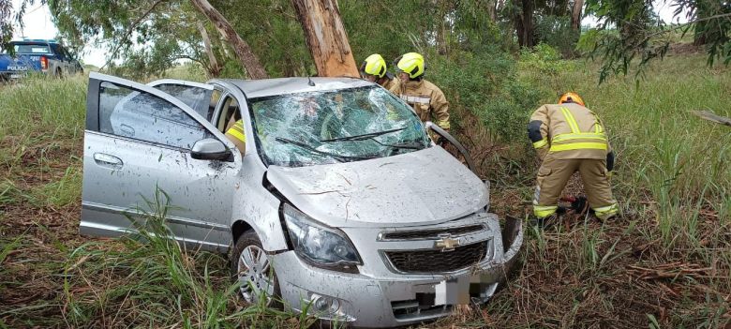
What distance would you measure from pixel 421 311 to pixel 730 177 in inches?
129

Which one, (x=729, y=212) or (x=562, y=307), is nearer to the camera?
(x=562, y=307)

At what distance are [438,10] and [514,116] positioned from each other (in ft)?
11.1

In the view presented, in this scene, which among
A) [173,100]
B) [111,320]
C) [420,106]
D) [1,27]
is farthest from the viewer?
[1,27]

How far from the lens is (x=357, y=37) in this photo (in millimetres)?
10578

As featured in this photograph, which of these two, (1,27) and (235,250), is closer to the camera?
(235,250)

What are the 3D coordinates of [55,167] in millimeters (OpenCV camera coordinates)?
(-3574, 32, 7406)

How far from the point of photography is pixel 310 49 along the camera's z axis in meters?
7.50

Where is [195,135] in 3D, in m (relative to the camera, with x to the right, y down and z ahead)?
(-1.17, -0.20, 4.41)

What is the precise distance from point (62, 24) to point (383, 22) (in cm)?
745

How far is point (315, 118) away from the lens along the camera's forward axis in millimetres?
4527

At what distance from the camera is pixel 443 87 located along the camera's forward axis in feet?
24.6

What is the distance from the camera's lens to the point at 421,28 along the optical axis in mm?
9844

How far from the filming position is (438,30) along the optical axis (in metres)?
9.81

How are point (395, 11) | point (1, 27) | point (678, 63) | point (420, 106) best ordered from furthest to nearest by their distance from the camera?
point (678, 63)
point (395, 11)
point (1, 27)
point (420, 106)

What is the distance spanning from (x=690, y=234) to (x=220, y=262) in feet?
10.6

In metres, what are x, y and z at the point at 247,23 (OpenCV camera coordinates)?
(-2.12, -2.53, 11.56)

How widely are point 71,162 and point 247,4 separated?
4.83m

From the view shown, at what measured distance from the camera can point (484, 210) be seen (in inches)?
153

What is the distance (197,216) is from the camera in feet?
13.9

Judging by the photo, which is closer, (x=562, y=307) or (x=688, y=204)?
(x=562, y=307)

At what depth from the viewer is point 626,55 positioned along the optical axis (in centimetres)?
555

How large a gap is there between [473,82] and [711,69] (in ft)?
21.6
